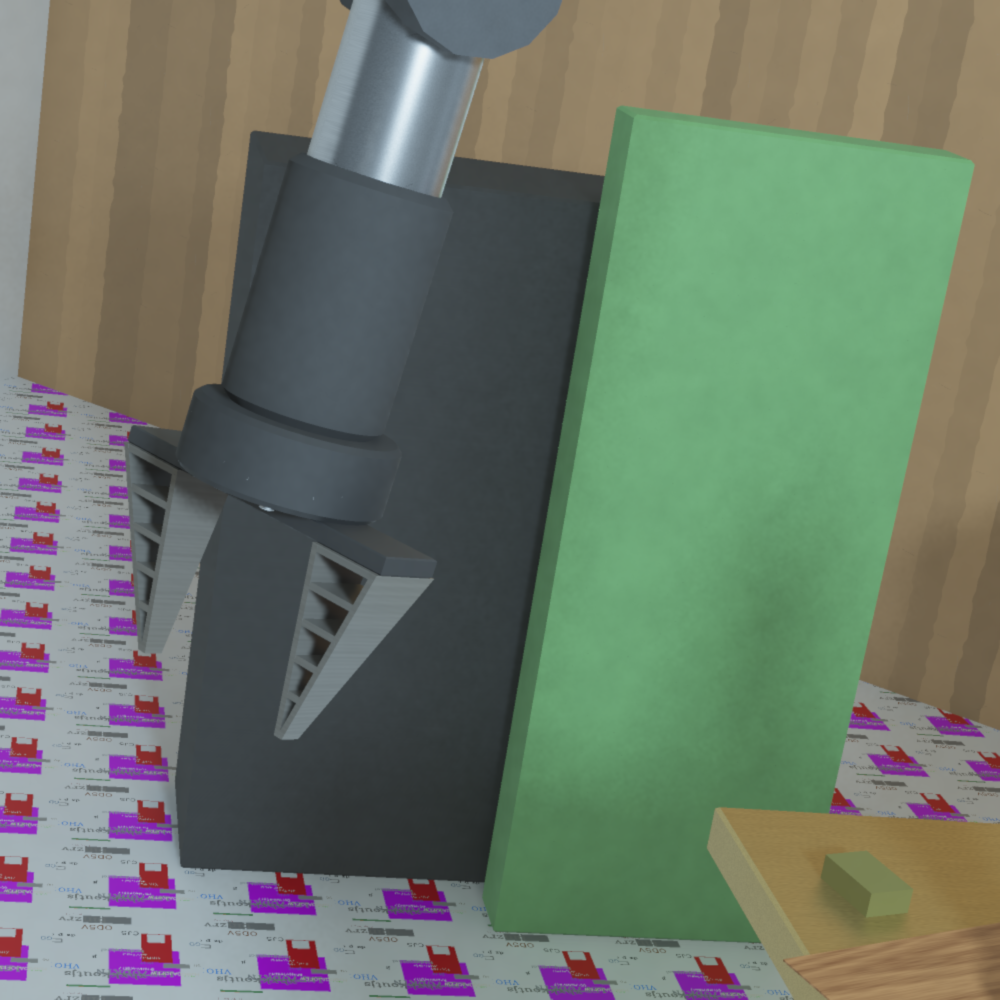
> Could you figure out which of point [429, 335] and the block at [866, 883] is farther away? Return JSON.
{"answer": "point [429, 335]"}
> Estimate how far from the lens point [901, 886] is. Give it in cm. Return JSON.
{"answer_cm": 104}
> Farther one, point [505, 638] or point [862, 862]? Return JSON.
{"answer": "point [505, 638]"}
> the depth at point [810, 809]? Give it in cm. Return JSON.
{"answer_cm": 258}
